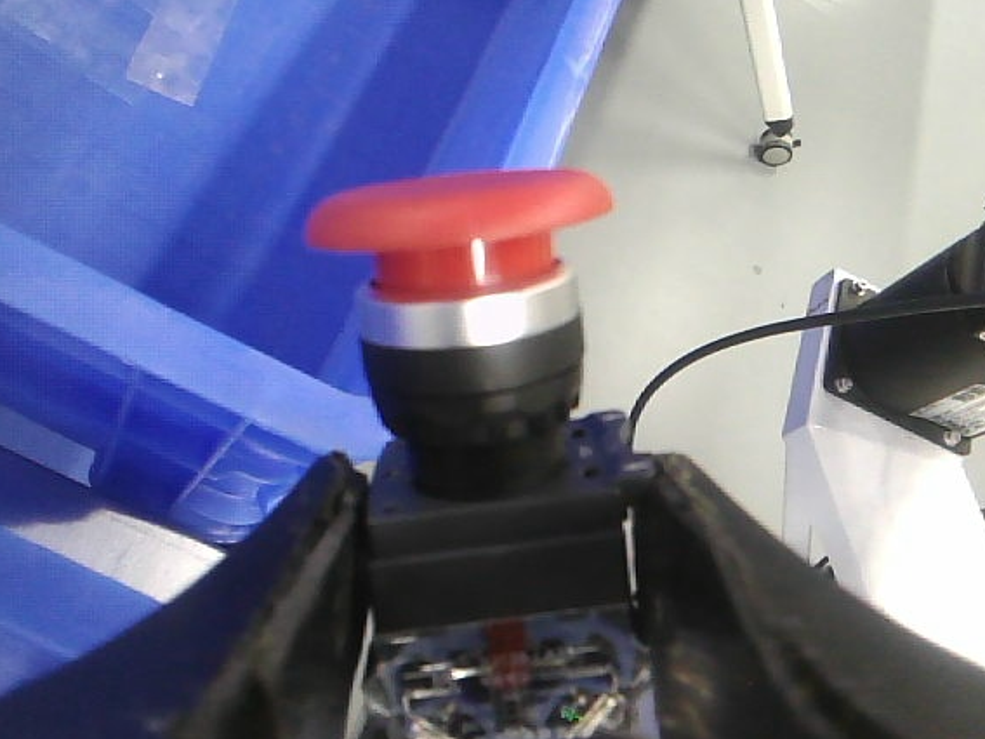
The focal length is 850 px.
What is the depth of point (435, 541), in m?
0.104
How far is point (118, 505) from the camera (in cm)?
29.2
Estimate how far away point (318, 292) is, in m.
0.359
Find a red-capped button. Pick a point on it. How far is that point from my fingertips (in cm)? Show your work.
Where the fingertips would meet: pixel (493, 567), depth ≈ 11.6 cm
Red-capped button: pixel (462, 235), depth ≈ 9.6 cm
Ahead = object depth - fingertip depth = 9.6 - 11.6 = -2.0 cm
Right of the fingertips ≈ -0.3 cm
Down from the fingertips ≈ -4.3 cm
Total distance = sqrt(ahead^2 + right^2 + down^2) = sqrt((-2.0)^2 + (-0.3)^2 + (-4.3)^2) = 4.8 cm
